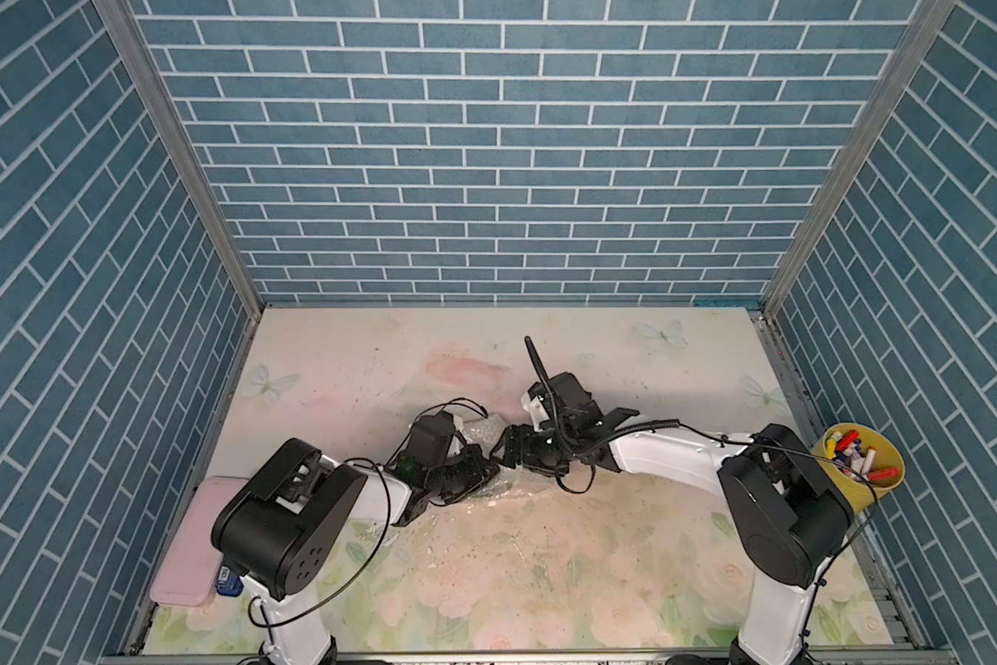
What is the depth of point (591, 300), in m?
1.272
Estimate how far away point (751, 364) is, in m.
1.148
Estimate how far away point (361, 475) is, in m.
0.533
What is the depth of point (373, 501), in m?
0.630
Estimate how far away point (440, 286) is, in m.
1.232
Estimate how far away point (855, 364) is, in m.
0.984
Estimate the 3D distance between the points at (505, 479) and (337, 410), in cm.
36.6
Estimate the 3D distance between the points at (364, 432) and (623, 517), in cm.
49.6
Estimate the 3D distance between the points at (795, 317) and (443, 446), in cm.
87.1
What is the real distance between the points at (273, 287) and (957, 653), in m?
1.387
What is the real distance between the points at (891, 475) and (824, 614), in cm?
23.5
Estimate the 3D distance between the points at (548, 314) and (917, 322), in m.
0.657
